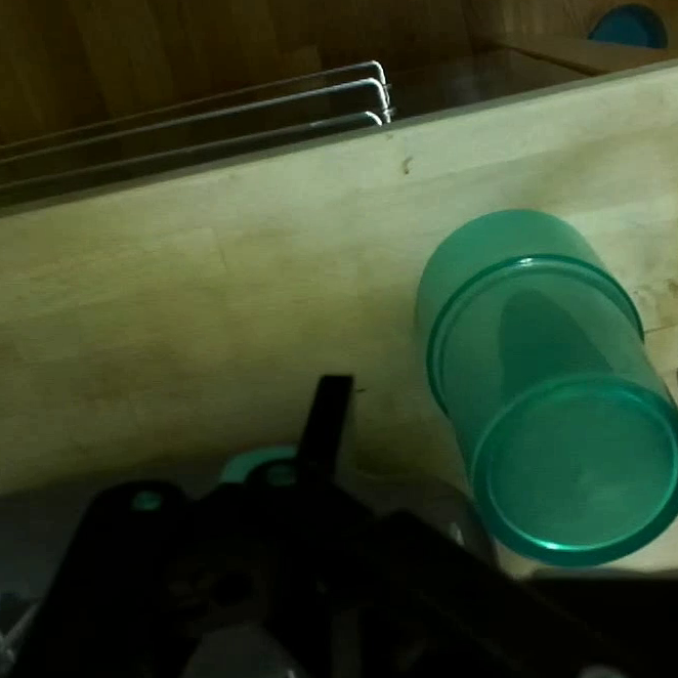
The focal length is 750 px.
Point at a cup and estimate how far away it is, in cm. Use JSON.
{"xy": [545, 383], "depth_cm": 22.0}
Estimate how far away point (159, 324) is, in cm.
34.4
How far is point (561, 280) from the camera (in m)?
0.274
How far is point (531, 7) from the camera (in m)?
1.154
